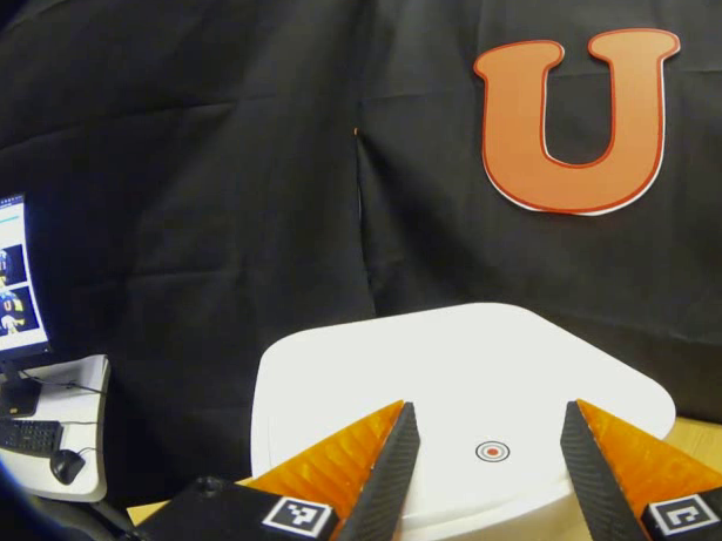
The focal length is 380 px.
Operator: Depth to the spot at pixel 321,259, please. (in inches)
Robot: Approximately 30.1 inches.
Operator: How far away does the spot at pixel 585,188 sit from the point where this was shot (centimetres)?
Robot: Approximately 41.1 centimetres.
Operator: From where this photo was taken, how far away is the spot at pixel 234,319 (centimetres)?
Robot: Approximately 76.1 centimetres.
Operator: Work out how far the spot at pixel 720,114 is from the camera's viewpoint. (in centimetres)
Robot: Approximately 23.8 centimetres.
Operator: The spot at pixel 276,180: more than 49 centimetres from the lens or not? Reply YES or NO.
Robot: YES.
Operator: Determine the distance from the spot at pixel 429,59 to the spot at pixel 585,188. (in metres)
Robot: Approximately 0.400 metres.
